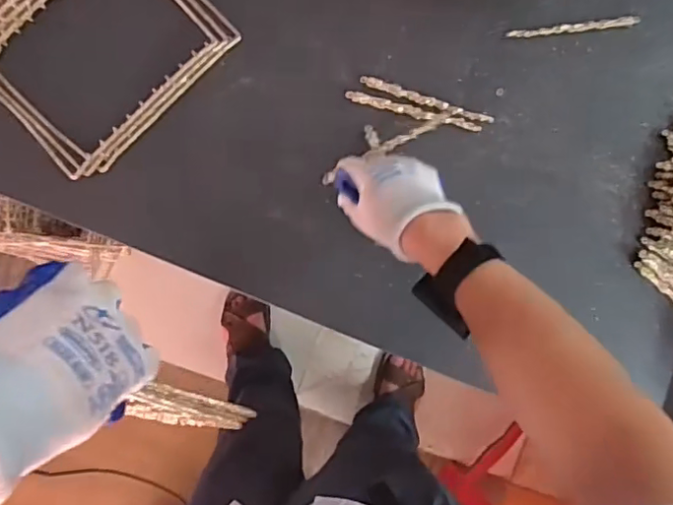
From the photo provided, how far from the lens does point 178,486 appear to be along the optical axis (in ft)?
3.39

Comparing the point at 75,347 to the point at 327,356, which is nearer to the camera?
the point at 75,347

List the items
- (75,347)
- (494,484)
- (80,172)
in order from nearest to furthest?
(75,347)
(80,172)
(494,484)

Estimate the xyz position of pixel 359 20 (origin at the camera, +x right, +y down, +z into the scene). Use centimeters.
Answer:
(2.7, -26.7, 64.2)

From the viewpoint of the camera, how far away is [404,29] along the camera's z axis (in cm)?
64.2

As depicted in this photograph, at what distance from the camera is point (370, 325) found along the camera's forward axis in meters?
0.64

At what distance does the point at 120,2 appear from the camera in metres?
0.63

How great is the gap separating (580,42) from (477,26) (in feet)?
0.43

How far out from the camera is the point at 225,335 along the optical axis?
132.8 centimetres

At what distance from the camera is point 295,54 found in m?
0.65

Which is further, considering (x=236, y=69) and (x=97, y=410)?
(x=236, y=69)

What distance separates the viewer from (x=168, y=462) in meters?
1.06

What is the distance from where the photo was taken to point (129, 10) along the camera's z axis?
627 millimetres

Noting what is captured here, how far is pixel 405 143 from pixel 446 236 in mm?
180

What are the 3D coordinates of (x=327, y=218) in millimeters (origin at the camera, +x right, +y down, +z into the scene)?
(-9, -41, 655)

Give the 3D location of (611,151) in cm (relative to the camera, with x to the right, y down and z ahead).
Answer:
(32.9, -12.2, 66.6)

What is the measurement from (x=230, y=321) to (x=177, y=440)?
0.29 m

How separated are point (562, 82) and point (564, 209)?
0.15 metres

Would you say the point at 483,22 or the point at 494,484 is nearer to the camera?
the point at 483,22

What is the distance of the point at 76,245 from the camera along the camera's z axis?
1.18 meters

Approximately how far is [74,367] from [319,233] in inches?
15.17

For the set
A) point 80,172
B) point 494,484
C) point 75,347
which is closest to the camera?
point 75,347

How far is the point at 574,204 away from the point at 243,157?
0.39 meters
